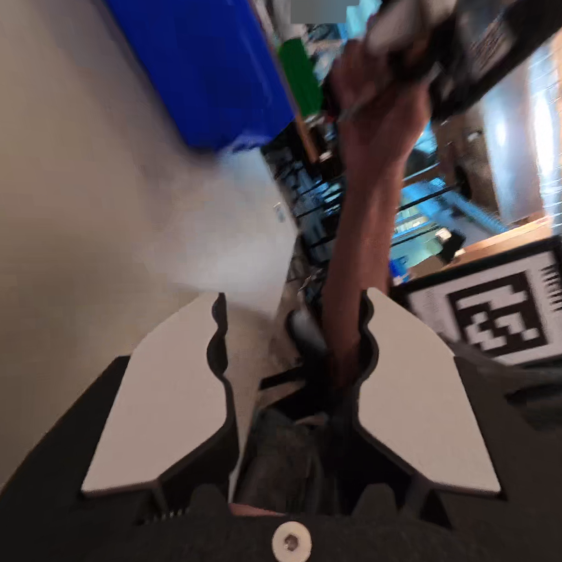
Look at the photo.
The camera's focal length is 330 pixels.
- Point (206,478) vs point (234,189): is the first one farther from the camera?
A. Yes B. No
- B.
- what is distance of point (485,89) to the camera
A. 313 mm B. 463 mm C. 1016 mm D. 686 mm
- A.
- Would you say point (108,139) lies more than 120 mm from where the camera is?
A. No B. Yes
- B.
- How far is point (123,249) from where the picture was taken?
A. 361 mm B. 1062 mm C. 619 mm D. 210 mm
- D.
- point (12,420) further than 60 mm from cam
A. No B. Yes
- B.
